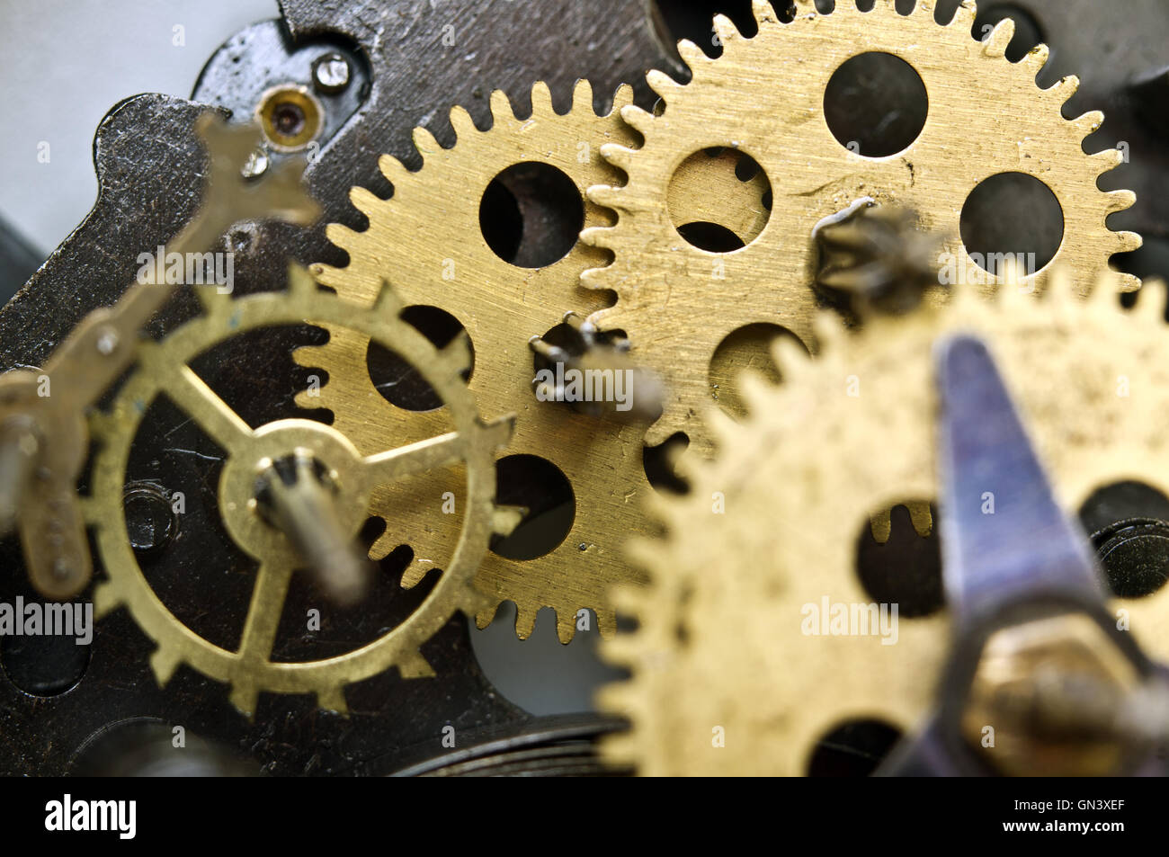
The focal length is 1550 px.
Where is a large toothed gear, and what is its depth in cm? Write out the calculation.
Pixel: (497, 334)
Opposite edges: (455, 109), (530, 633)
Size in the image = √((530 − 455)² + (633 − 109)²) = 529 px
True size ≈ 1.6 cm
Depth = focal length × true size / size in the image = 1550 × 1.6 / 529 = 4.7 cm
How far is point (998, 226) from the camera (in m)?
0.052
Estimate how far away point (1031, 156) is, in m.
0.047
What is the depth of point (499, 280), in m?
0.047
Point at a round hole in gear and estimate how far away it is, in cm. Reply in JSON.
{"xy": [903, 559], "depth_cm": 5.0}
